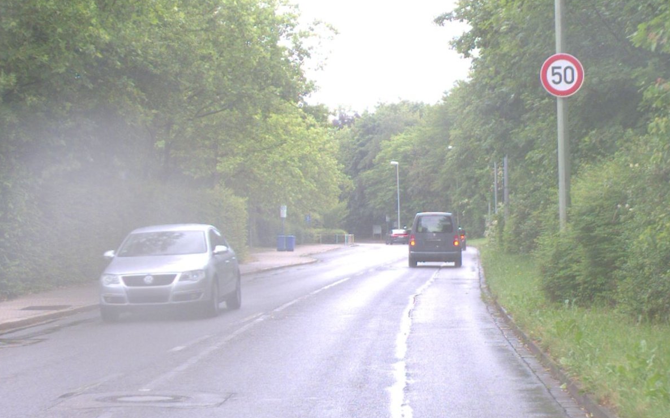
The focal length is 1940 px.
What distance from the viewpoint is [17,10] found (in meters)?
35.9

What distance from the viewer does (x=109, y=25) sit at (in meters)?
36.5

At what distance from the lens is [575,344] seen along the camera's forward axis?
19.2 meters

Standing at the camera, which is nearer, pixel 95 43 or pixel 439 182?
pixel 439 182

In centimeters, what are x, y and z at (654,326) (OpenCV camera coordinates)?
(314, 115, 1900)

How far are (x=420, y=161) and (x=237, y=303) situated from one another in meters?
4.98

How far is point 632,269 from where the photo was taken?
75.9 ft

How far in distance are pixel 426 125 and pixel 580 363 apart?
10560 millimetres

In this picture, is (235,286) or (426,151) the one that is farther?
(235,286)

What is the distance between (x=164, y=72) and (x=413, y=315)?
673 inches

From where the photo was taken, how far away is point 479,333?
80.9 feet

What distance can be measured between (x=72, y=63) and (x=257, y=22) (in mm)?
13494

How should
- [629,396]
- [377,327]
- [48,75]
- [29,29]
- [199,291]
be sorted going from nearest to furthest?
1. [629,396]
2. [377,327]
3. [199,291]
4. [29,29]
5. [48,75]

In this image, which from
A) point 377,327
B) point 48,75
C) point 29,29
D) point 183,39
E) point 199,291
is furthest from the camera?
point 183,39

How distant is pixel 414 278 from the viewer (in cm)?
2669

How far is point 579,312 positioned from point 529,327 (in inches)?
103

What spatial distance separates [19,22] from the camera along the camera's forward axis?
3769 cm

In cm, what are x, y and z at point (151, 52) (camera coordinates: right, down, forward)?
(-396, -335, 4199)

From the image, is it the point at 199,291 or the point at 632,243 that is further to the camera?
the point at 199,291

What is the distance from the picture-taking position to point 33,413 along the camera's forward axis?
1517 cm

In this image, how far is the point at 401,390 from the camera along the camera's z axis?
1679cm

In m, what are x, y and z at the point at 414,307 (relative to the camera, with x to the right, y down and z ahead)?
(1.10, 1.36, 26.71)

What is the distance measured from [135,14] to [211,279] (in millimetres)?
11621
